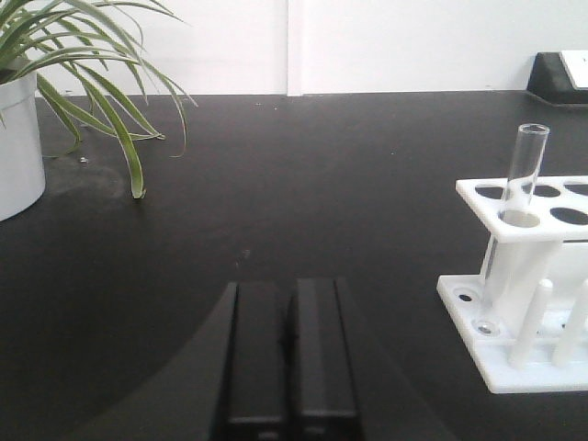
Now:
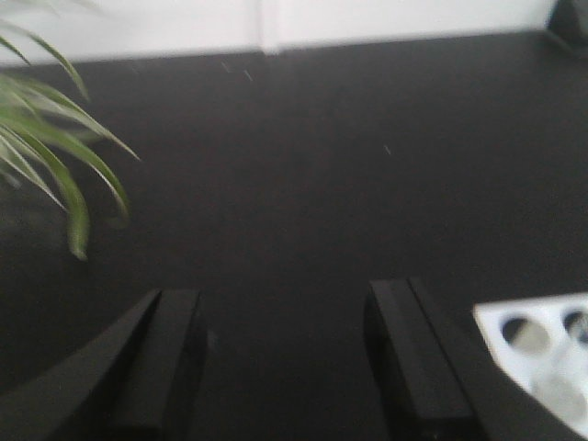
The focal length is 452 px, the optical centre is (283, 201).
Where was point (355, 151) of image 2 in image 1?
[365, 153]
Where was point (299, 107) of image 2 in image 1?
[318, 127]
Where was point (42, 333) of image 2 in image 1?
[106, 243]
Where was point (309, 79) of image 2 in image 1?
[326, 112]
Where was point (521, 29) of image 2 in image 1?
[505, 90]
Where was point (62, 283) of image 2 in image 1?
[123, 217]
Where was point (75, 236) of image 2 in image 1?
[134, 191]
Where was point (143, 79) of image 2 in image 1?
[190, 107]
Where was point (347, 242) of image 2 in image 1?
[358, 203]
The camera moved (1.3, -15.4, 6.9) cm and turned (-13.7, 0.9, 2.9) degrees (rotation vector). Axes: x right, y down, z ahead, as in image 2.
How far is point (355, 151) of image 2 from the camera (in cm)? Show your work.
Same point in image 1: (365, 153)
Lens distortion: small
Corrected for the turn = (365, 153) rotated by (13.7, -0.9, -2.9) degrees = (357, 35)
Disparity in y = 35 - 151 = -116 px
Pixels from centre = 35 - 201 = -166 px
Depth = (focal length × move down - pixels from centre × move ahead) / disparity = (452 × (-15.4) - (-166) × 6.9) / (-116) = (-6960.8 - (-1145.4)) / (-116) = -5815.4 / (-116) = 50.1 cm
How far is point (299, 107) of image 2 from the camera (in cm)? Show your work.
Same point in image 1: (318, 127)
Lens distortion: small
Corrected for the turn = (318, 127) rotated by (13.7, -0.9, -2.9) degrees = (306, 8)
Disparity in y = 8 - 107 = -99 px
Pixels from centre = 8 - 201 = -193 px
Depth = (focal length × move down - pixels from centre × move ahead) / disparity = (452 × (-15.4) - (-193) × 6.9) / (-99) = (-6960.8 - (-1331.7)) / (-99) = -5629.1 / (-99) = 56.9 cm
